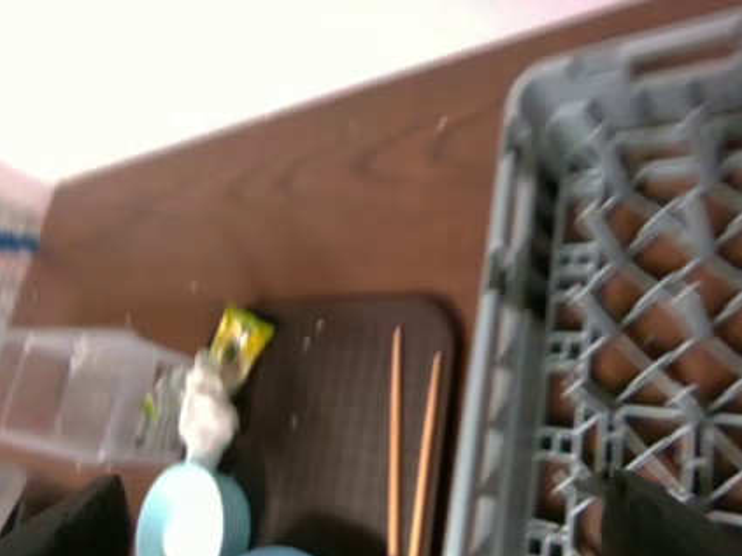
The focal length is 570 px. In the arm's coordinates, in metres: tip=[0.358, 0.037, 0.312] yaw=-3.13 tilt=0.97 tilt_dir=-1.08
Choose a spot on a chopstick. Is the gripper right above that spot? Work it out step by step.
Chopstick: pixel (437, 360)
Going straight down, the gripper lands at: (673, 542)
Gap right in the picture ≈ -0.147 m
Gap up in the picture ≈ 0.137 m
Picture right, in the arm's axes = (cos(yaw), sin(yaw)) = (cos(-3.13), sin(-3.13)) = (-1.000, -0.012)
Picture up, in the arm's axes = (-sin(yaw), cos(yaw)) = (0.012, -1.000)
Move = gap right × picture right + gap up × picture up = -0.147 × (-1.000, -0.012) + 0.137 × (0.012, -1.000) = (0.149, -0.135) m
Target = tip + move = (0.358, 0.037) + (0.149, -0.135) = (0.507, -0.098) m
Distance to move = √(0.149² + (-0.135)²) = 0.201 m
Lined up (within 0.02 m)? 0.201 ≥ 0.02, so no
